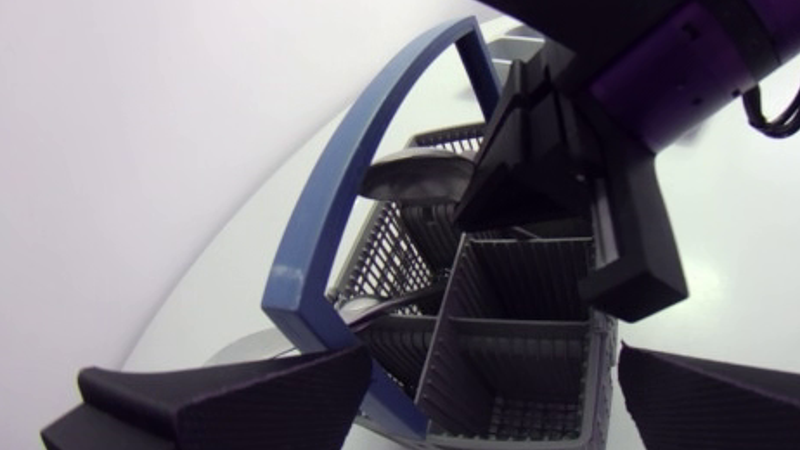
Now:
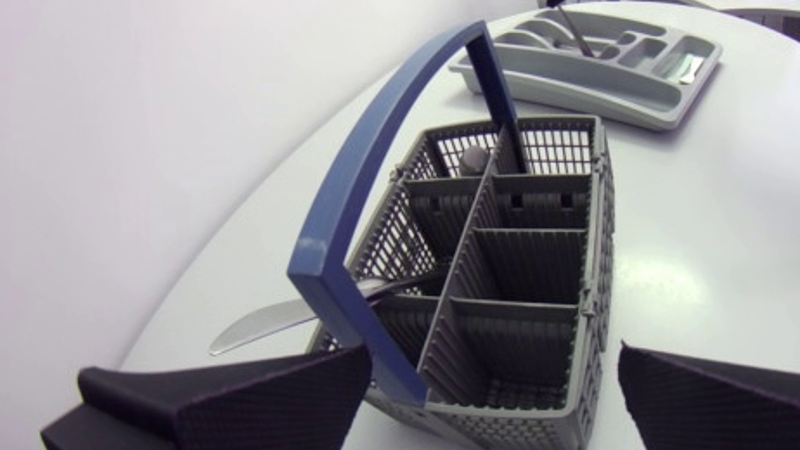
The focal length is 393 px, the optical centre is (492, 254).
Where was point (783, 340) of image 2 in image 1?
out of view
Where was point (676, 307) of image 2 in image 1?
[696, 311]
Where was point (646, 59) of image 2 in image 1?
hidden
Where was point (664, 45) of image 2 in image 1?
hidden
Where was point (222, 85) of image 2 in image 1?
[223, 83]
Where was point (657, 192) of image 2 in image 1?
[673, 191]
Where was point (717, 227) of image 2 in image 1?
[736, 227]
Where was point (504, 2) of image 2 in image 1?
out of view
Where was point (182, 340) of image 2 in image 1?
[181, 343]
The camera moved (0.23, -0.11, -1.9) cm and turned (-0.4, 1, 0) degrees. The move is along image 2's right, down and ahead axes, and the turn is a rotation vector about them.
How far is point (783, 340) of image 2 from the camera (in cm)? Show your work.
Same point in image 1: out of view, so can't triangulate
Estimated depth ≈ 24.2 cm
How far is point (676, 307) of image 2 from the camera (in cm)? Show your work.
Same point in image 1: (696, 311)
Lens distortion: too large to triangulate
Estimated depth ≈ 28.9 cm
